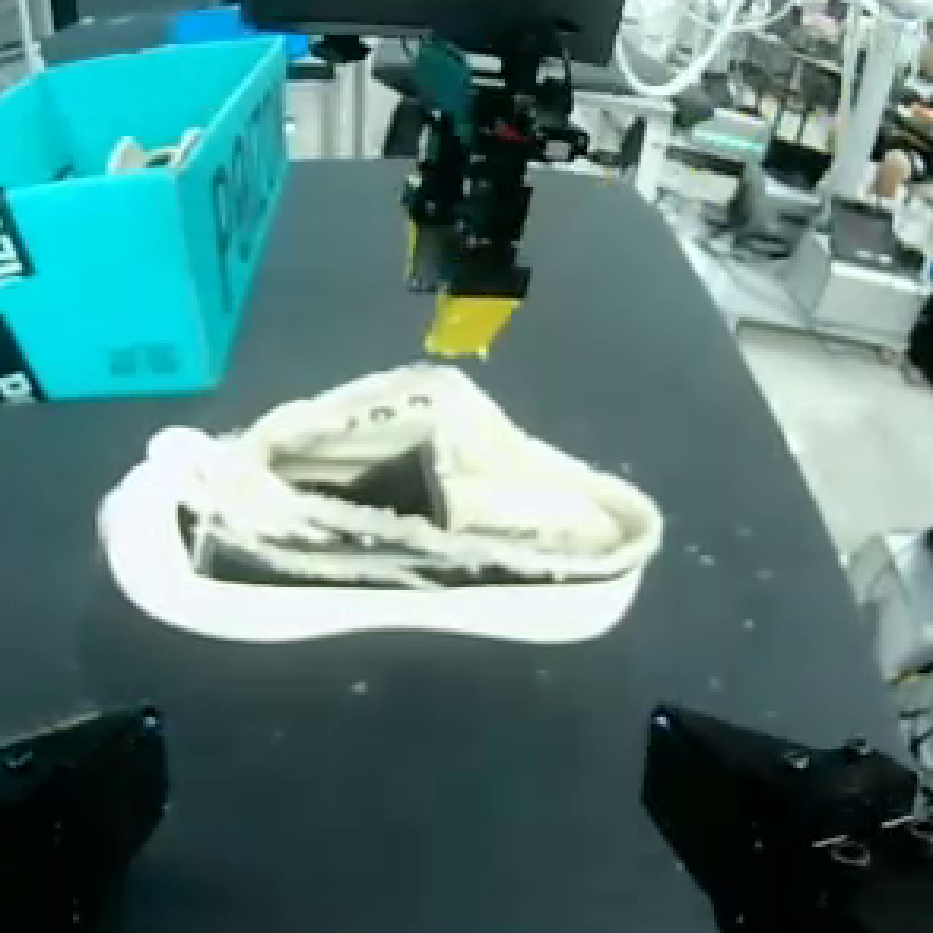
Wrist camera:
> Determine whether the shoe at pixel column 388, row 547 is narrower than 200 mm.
yep
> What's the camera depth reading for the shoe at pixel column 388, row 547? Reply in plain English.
Its depth is about 255 mm.
